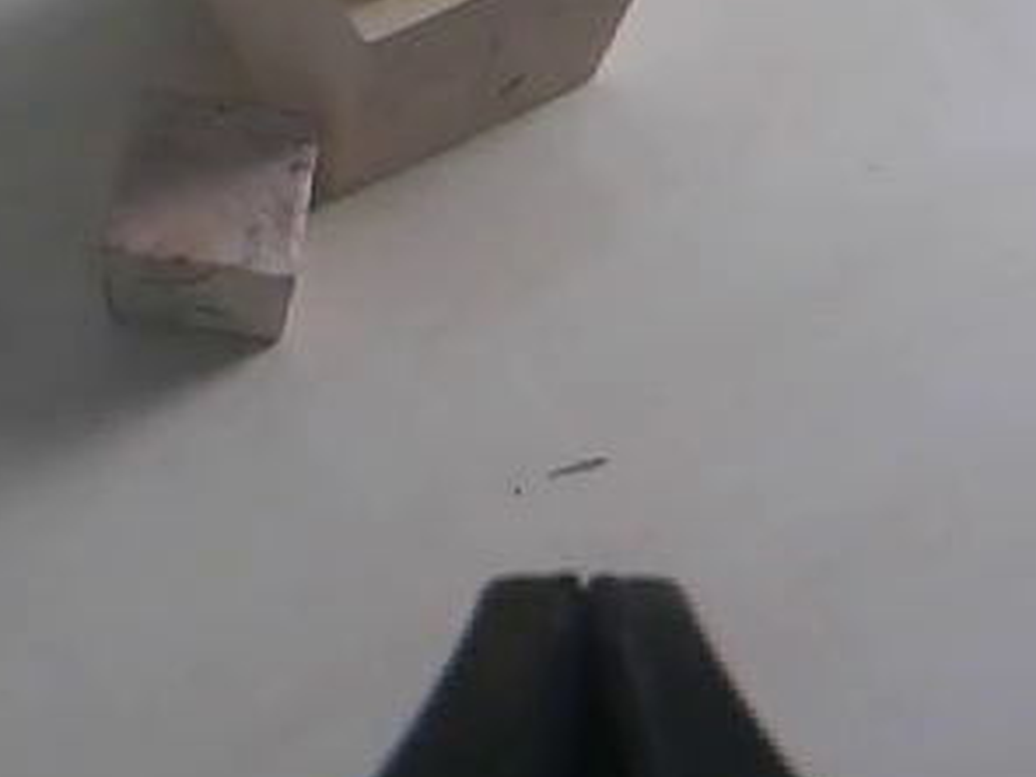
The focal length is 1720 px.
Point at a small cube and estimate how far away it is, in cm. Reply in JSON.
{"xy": [211, 201], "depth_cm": 35.8}
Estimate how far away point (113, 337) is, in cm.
38.3
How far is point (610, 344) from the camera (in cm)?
40.9
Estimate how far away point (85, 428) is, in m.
0.37
